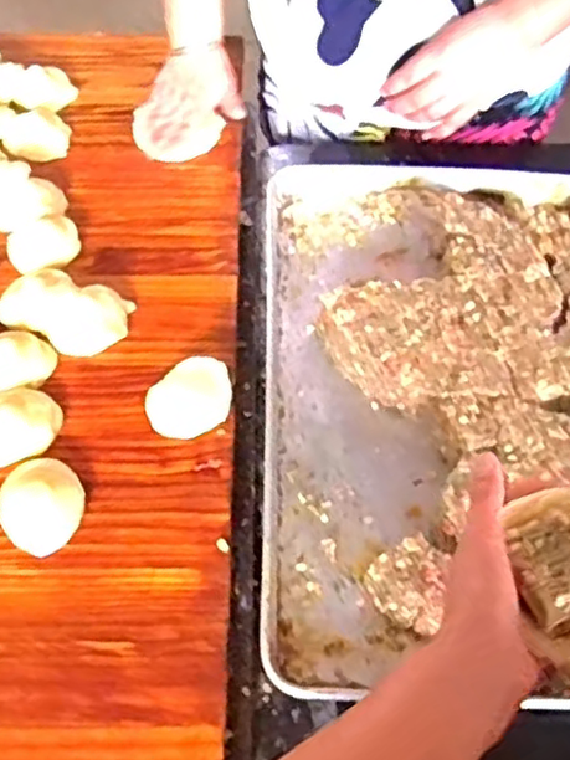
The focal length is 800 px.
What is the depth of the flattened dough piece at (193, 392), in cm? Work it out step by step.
Edges: (144, 399), (233, 398)
Physical size ~ 8.6 cm
Size in the image = sqrt((233 - 144)**2 + (399 - 398)**2) = 89 px
Depth = focal length * physical size / size in the image = 800 * 8.6 / 89 = 77.3 cm
